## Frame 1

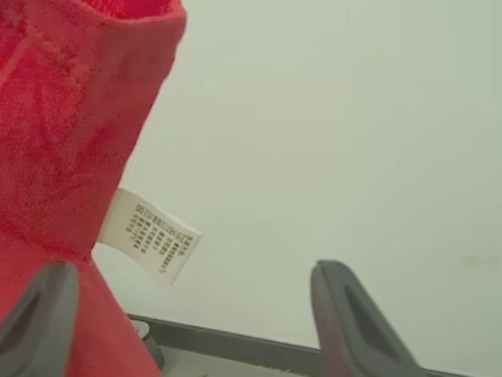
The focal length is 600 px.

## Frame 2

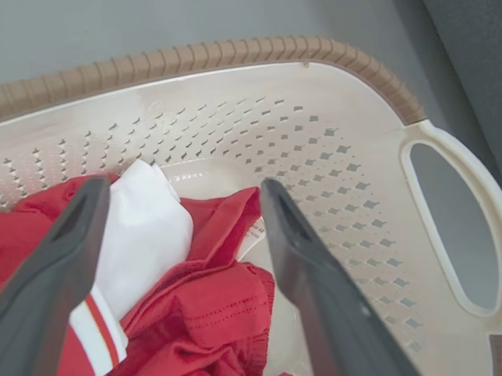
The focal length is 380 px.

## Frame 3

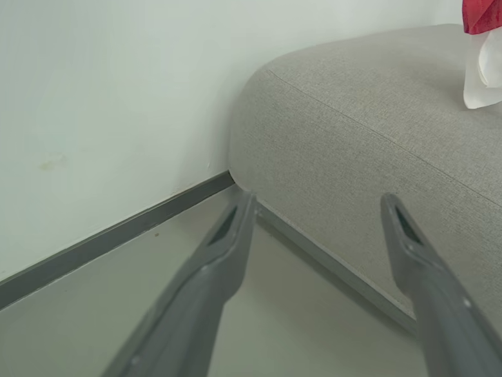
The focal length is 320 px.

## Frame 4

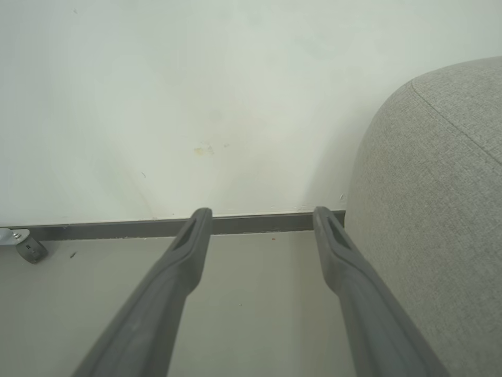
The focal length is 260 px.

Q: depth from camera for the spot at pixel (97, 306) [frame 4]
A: 47.3 centimeters.
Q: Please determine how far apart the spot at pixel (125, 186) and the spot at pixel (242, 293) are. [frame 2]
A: 9.2 centimeters.
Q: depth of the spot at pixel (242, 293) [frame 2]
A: 20.7 centimeters.
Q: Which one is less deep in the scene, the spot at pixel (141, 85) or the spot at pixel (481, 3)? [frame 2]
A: The spot at pixel (141, 85).
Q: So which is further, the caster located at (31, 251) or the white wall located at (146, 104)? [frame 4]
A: The caster.
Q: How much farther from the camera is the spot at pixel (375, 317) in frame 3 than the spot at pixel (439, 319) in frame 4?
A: 39.7 centimeters.
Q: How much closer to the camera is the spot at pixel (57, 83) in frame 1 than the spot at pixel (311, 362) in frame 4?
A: 18.3 centimeters.
